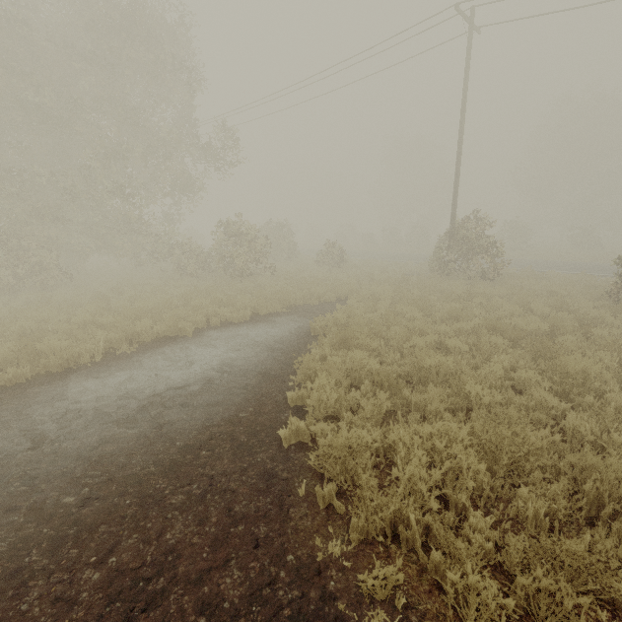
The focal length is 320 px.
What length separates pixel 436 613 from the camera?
2685 millimetres

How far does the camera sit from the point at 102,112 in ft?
49.9

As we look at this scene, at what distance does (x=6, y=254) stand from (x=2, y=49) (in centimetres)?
908

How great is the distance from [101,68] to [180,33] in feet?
20.8

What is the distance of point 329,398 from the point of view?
5.24 meters

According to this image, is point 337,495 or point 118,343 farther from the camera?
point 118,343

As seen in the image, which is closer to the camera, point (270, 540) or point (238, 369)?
point (270, 540)

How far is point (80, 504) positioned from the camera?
380 cm

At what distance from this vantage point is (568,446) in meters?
4.44

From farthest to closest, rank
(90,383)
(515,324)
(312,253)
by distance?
(312,253), (515,324), (90,383)

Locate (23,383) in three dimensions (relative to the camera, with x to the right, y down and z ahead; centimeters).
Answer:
(-606, 153, 665)

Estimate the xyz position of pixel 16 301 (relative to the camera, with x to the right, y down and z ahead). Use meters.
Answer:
(-10.84, -0.36, 11.61)

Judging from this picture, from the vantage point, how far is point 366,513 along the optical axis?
3395mm

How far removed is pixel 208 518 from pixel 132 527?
2.65 ft

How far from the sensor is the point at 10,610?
2746 millimetres

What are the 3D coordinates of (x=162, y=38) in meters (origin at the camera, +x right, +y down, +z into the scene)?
(-7.40, -13.53, 15.62)

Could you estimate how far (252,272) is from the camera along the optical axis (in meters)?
19.4

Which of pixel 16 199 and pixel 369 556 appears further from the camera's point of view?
pixel 16 199

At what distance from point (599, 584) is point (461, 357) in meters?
4.71

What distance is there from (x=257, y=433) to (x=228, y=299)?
7.37m

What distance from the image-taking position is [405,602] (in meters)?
2.76

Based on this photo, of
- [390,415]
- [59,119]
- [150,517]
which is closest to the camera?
[150,517]
